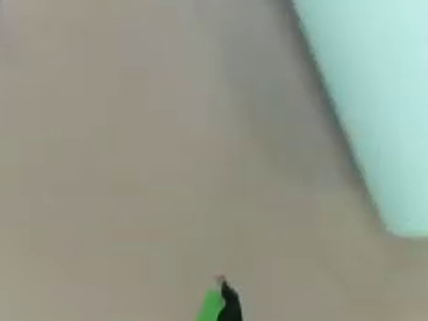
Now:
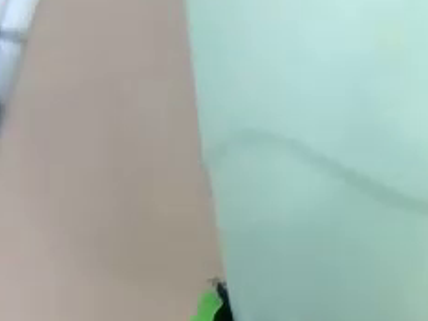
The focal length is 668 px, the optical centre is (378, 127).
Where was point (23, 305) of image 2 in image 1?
[44, 78]
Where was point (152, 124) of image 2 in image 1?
out of view
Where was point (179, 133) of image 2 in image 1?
out of view
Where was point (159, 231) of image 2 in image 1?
out of view
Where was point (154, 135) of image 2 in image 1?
out of view
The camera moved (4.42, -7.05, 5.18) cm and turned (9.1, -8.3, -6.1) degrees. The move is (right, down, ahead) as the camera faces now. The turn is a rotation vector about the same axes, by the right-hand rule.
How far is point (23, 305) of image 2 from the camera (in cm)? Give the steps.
Same point in image 1: (44, 78)
Lens distortion: too large to triangulate
Depth by eye ≈ 26.6 cm
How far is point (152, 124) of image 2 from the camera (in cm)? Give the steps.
Same point in image 1: out of view, so can't triangulate
Depth by eye ≈ 26.6 cm
